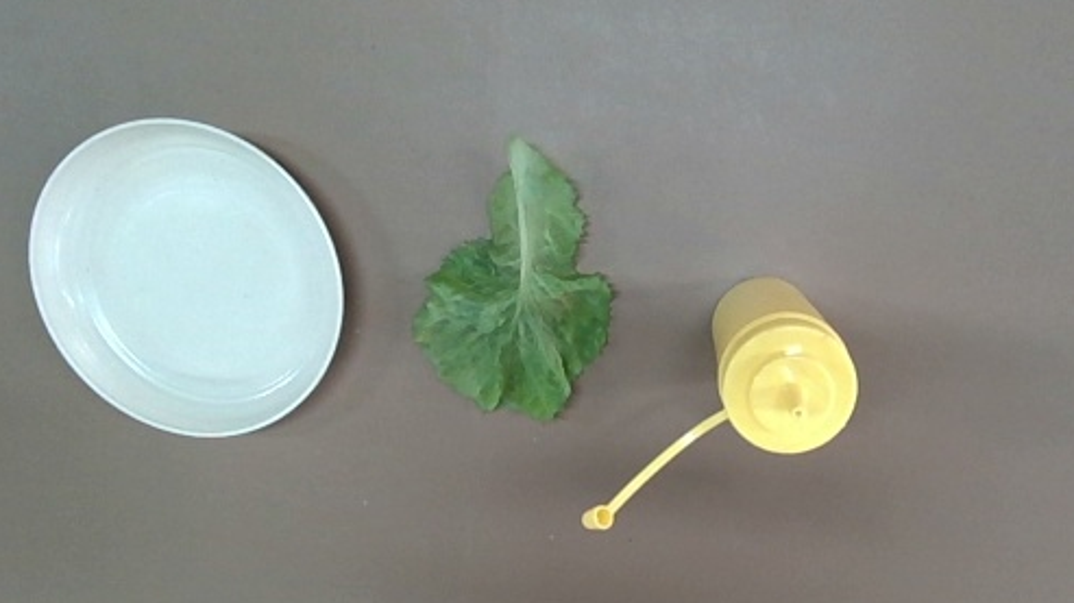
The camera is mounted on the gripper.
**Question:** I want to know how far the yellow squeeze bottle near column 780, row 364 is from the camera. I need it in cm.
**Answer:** Around 37 centimeters

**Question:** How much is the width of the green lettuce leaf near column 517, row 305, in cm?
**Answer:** Around 11 centimeters

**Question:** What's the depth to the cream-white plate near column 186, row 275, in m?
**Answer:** Around 0.54 meters

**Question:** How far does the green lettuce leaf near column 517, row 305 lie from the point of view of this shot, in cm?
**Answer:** Around 52 centimeters

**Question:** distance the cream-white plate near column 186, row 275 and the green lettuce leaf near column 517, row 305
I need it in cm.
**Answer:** Around 22 centimeters

